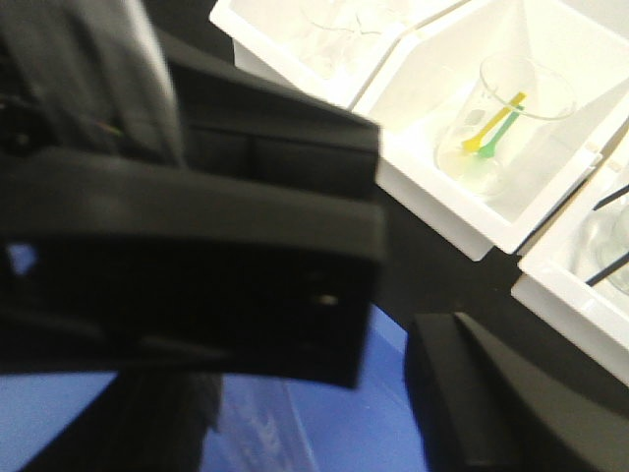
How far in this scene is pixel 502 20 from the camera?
46.0 cm

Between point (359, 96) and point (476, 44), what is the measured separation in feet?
0.475

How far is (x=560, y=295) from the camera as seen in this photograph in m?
0.322

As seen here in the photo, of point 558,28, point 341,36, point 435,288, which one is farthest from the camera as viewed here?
point 341,36

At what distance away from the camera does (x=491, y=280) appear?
396 millimetres

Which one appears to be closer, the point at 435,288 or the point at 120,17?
the point at 120,17

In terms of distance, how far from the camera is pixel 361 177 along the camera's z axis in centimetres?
9.7

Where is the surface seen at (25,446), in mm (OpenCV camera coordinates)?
(-155, 120, 262)

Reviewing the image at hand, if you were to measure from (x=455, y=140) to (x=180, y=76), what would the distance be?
36.4cm

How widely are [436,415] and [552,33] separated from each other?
0.462 m

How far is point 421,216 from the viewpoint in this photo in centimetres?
39.2

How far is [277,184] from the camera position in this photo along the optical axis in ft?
0.318

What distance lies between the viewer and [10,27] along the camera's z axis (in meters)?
0.079

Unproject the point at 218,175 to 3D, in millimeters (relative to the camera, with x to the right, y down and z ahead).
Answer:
(-19, -9, 95)

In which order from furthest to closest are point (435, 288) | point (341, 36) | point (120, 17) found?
point (341, 36), point (435, 288), point (120, 17)

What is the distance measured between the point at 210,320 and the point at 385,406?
276 mm

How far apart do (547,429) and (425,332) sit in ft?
0.126

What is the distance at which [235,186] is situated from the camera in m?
0.066

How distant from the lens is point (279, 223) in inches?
2.43

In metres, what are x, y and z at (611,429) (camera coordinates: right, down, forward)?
(0.039, 0.027, 0.065)

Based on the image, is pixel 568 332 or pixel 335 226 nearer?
pixel 335 226

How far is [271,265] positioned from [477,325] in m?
0.058
